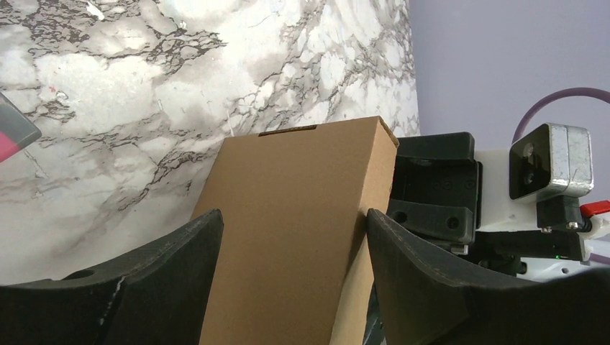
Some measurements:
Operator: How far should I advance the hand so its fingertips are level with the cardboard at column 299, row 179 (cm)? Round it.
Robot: 3 cm ahead.
